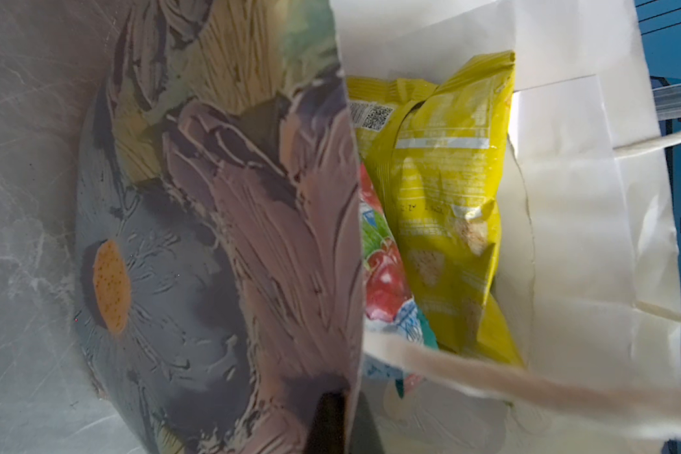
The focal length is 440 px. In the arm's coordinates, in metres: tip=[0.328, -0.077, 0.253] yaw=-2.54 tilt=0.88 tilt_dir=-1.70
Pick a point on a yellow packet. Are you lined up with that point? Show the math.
Yellow packet: pixel (445, 190)
Spot straight below the gripper: (111, 298)
Gap right in the image ≈ 0.102 m
Gap up in the image ≈ 0.057 m
Image right, in the arm's axes = (cos(yaw), sin(yaw)) = (cos(-2.54), sin(-2.54)) = (-0.824, -0.566)
Image up, in the arm's axes = (-sin(yaw), cos(yaw)) = (0.566, -0.824)
Move = gap right × image right + gap up × image up = 0.102 × (-0.824, -0.566) + 0.057 × (0.566, -0.824) = (-0.052, -0.105) m
New position = tip + move = (0.328, -0.077) + (-0.052, -0.105) = (0.276, -0.182) m
Distance to move = √((-0.052)² + (-0.105)²) = 0.117 m
Lined up (within 0.02 m)? 0.117 ≥ 0.02, so no
